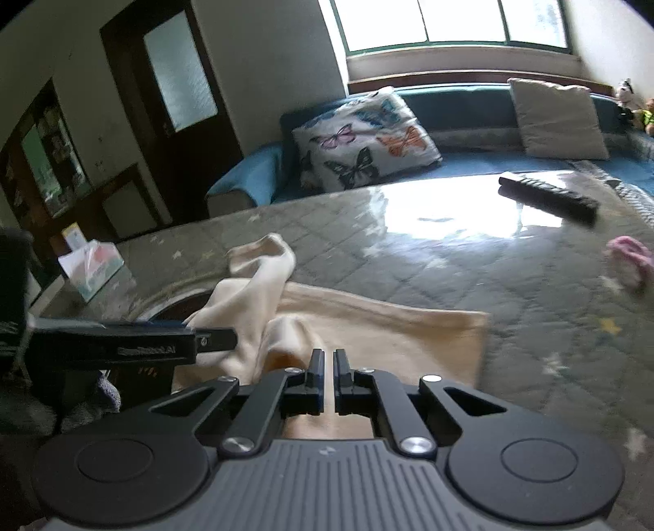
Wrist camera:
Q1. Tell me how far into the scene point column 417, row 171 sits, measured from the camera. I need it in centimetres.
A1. 130.8 centimetres

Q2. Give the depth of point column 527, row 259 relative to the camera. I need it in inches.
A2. 10.2 inches

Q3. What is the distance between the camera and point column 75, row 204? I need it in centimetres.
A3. 164.4 centimetres

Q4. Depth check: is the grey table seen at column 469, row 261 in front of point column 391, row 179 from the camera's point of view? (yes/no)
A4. yes

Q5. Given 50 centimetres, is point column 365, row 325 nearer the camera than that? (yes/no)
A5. yes

